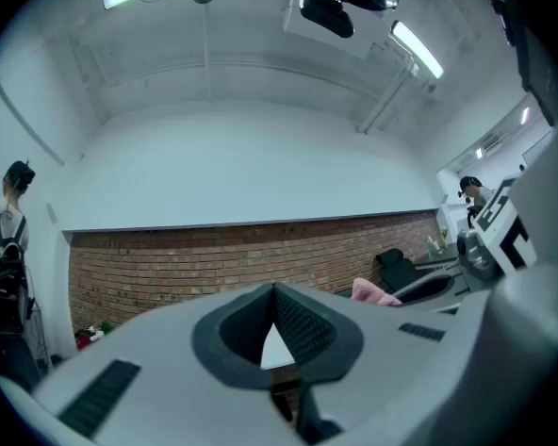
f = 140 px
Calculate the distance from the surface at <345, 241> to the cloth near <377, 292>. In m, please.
1.29 m
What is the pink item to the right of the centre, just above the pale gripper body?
It is a piece of soft pink fabric, like a cloth.
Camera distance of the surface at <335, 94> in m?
1.47 m
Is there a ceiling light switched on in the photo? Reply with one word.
Yes
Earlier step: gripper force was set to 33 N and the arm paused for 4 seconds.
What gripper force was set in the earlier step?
The gripper force was set to 33 N.
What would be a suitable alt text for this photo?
A wide-angle view past a gripper with dark jaws shows a room with a low brick wall, white walls and ceiling lights.
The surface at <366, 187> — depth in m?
1.40 m
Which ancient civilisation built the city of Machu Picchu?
Machu Picchu was built by the Inca.
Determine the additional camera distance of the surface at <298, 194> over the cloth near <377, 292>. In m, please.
1.03 m
